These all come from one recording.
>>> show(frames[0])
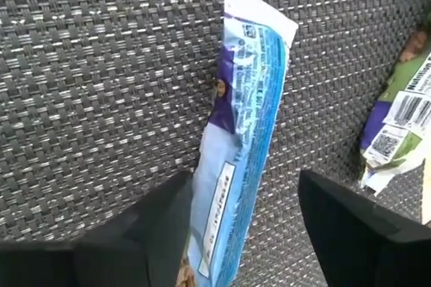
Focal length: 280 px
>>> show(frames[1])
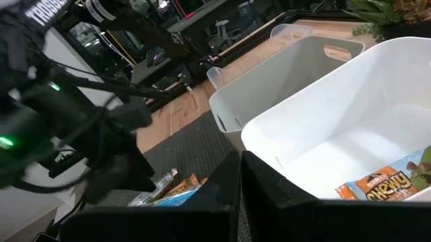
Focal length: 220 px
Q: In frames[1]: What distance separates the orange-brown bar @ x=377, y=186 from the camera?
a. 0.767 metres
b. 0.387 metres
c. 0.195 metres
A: c. 0.195 metres
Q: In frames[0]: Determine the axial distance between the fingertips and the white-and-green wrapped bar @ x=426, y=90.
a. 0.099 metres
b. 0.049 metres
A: b. 0.049 metres
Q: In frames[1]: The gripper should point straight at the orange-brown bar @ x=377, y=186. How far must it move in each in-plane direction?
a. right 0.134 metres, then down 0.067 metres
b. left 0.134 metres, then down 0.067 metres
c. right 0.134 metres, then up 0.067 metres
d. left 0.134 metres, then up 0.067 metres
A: a. right 0.134 metres, then down 0.067 metres
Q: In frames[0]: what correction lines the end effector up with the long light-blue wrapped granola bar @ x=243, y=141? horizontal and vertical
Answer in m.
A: Left 0.002 metres, then up 0.019 metres
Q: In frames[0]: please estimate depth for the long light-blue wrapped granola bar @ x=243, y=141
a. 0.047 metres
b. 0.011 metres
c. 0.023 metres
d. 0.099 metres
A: d. 0.099 metres
